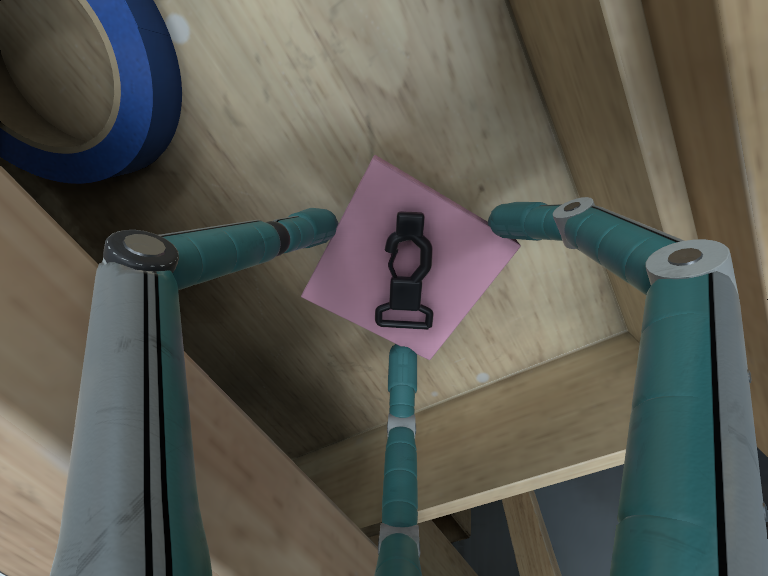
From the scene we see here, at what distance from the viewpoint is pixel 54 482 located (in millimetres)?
89

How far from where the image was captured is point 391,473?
0.151 metres

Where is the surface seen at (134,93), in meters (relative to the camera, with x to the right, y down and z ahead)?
(-0.117, -0.091, 0.171)

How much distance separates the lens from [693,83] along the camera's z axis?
0.101 metres

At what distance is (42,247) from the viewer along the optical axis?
0.103 m

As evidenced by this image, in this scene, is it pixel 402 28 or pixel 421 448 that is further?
pixel 421 448

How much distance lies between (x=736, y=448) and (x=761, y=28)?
98 mm

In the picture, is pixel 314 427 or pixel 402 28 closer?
pixel 402 28

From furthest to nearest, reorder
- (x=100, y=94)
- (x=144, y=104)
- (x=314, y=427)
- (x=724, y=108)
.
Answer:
(x=314, y=427), (x=100, y=94), (x=144, y=104), (x=724, y=108)

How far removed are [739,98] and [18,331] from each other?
7.37 inches

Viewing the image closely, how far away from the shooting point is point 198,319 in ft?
0.847

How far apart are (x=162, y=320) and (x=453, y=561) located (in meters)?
0.421

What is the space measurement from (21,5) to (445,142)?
0.220 meters

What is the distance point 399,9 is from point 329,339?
0.639 feet

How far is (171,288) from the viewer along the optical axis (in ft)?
0.262

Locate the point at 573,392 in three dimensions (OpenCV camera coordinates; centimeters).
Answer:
(11.7, 6.5, 22.6)

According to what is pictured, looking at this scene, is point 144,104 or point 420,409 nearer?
point 144,104

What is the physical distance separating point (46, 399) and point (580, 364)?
26.1cm

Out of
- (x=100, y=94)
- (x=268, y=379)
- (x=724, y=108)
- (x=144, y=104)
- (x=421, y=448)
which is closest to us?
(x=724, y=108)

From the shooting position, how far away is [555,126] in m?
0.188

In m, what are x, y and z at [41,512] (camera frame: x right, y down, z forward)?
(-0.089, 0.059, 0.095)

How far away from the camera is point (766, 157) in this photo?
3.79 inches

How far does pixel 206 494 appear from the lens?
11.3 cm
